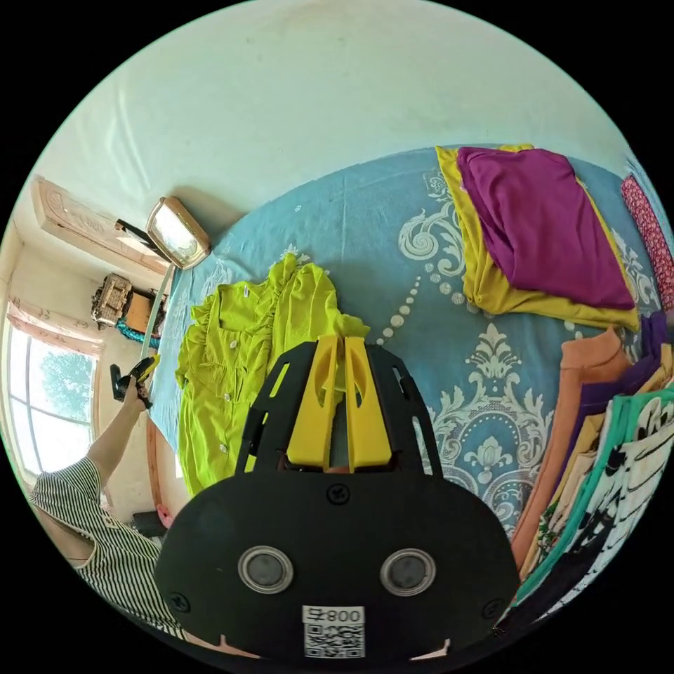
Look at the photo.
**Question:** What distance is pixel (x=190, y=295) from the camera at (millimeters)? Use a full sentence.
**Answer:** From where the picture was taken, pixel (x=190, y=295) is about 633 mm away.

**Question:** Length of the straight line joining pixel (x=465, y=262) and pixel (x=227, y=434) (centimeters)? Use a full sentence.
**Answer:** Taking depth into account, pixel (x=465, y=262) and pixel (x=227, y=434) are 50.9 cm apart.

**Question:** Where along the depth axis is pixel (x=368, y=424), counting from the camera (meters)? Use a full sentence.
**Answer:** The distance from the camera to pixel (x=368, y=424) is 0.070 m.

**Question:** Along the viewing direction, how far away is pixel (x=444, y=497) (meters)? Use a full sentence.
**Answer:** Pixel (x=444, y=497) lies at roughly 0.041 m from the camera.

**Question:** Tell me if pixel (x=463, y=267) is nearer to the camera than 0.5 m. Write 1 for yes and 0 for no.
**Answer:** 1

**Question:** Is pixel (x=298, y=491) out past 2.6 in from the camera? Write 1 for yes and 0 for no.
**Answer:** 0

